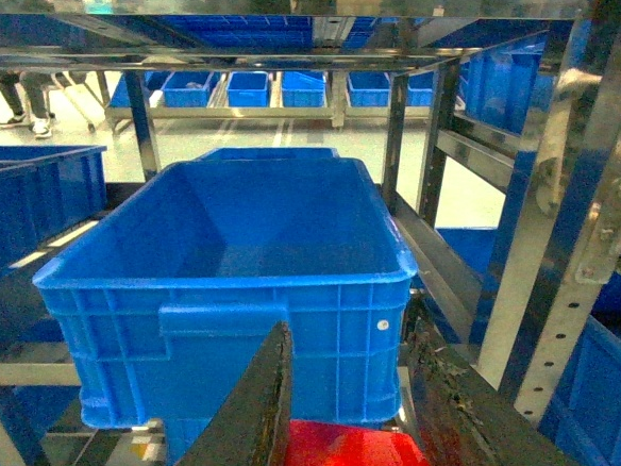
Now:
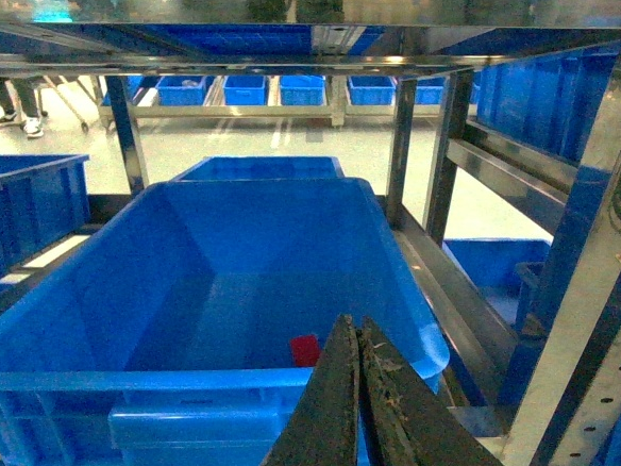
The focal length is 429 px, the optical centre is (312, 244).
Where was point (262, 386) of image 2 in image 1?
[274, 286]
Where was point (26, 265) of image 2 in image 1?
[50, 244]
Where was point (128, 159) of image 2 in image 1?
[143, 150]
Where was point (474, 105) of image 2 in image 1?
[462, 101]
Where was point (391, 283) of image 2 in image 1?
[378, 232]
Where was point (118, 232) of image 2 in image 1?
[147, 197]
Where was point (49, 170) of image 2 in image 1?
[73, 157]
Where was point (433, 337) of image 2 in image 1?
[406, 259]
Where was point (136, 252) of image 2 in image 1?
[161, 218]
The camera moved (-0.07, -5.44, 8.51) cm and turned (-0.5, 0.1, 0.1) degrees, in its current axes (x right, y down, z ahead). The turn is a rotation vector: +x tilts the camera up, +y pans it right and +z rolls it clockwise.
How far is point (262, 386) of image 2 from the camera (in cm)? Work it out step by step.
In image 1: (274, 286)
Lens distortion: small
Without the rotation = (274, 286) rotated by (0.5, -0.1, -0.1) degrees = (273, 282)
Shift in y = 282 − 386 = -104 px
Pixels from centre = 282 − 244 = 38 px
Depth = (focal length × move down − pixels from centre × move ahead) / shift = (429 × (-5.44) − 38 × 8.51) / (-104) = (-2333.76 − 323.38) / (-104) = -2657.14 / (-104) = 25.5 cm
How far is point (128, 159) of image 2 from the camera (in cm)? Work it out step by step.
In image 1: (143, 150)
Lens distortion: small
Without the rotation = (143, 150) rotated by (0.5, -0.1, -0.1) degrees = (142, 146)
Shift in x = 142 − 128 = 14 px
Pixels from centre = 142 − 312 = -170 px
Depth = (focal length × move right − pixels from centre × move ahead) / shift = (429 × (-0.07) − (-170) × 8.51) / 14 = (-30.03 − (-1446.7)) / 14 = 1416.67 / 14 = 101.2 cm
